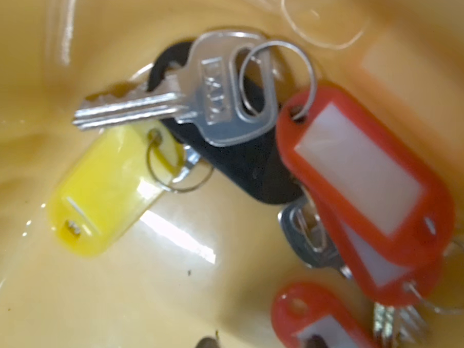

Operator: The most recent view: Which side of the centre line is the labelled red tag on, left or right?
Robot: right
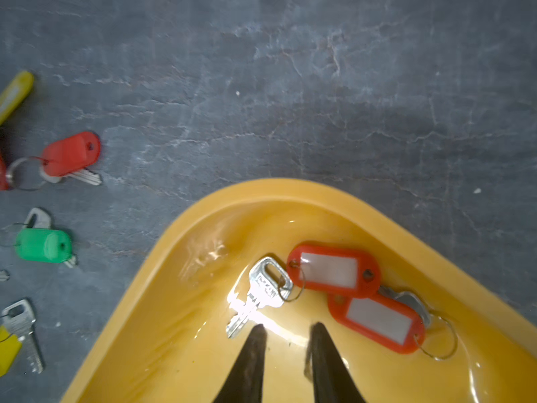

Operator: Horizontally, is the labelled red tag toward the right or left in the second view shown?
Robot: right
